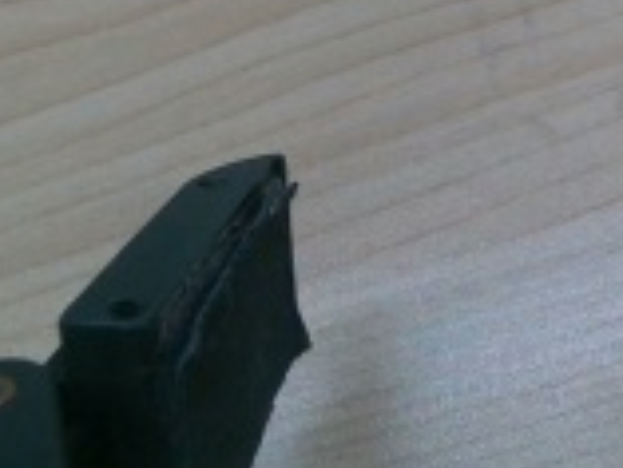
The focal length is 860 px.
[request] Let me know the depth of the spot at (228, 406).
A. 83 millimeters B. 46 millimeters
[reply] A
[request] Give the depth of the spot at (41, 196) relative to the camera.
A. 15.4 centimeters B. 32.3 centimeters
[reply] A
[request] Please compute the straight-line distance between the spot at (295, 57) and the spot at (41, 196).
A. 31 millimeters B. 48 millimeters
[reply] B
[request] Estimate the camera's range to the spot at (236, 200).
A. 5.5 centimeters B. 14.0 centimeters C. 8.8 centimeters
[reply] C
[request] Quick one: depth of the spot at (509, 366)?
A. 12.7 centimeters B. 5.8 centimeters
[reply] A
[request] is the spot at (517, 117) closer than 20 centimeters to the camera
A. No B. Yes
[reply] B
